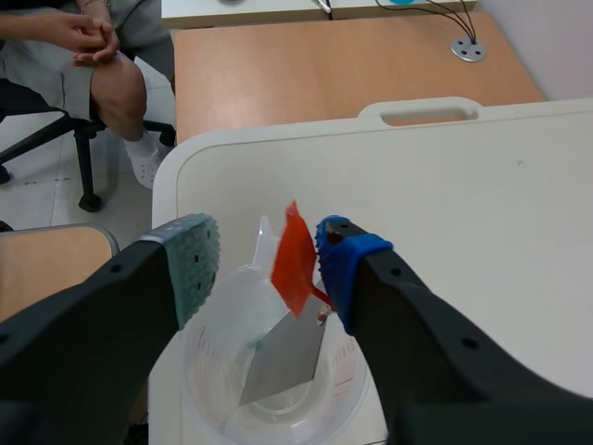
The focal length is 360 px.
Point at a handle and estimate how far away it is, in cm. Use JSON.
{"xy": [464, 108], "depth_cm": 37.9}
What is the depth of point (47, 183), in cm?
136.9
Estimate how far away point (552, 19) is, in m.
0.65
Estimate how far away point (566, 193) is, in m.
0.33
